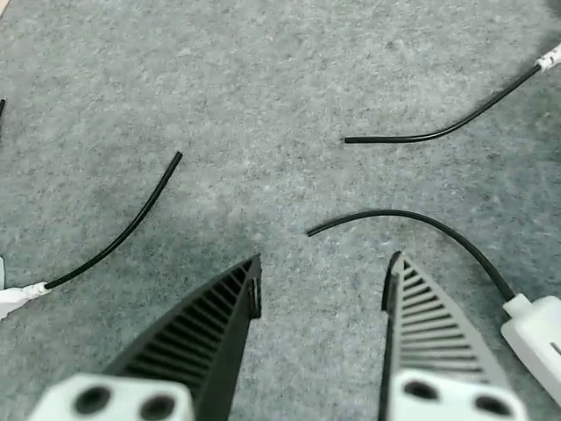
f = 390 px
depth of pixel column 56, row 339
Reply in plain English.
Seen from the camera, pixel column 56, row 339 lies at a depth of 9.7 in.
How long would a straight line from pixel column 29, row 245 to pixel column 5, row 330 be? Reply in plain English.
The distance separating pixel column 29, row 245 and pixel column 5, row 330 is roughly 2.3 in.
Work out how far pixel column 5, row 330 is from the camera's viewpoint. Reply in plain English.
From the viewpoint of this photo, pixel column 5, row 330 is 10.1 in away.
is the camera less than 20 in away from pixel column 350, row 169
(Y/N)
Y
